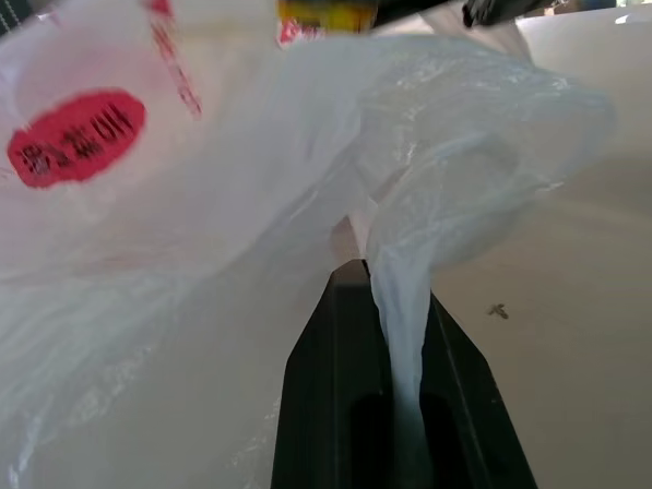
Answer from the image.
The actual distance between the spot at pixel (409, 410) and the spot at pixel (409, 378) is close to 5 mm.
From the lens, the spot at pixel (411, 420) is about 61 mm away.
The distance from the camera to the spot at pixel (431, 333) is 66 mm.
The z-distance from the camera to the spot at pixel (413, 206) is 80 mm.
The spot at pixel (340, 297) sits 71 mm from the camera.
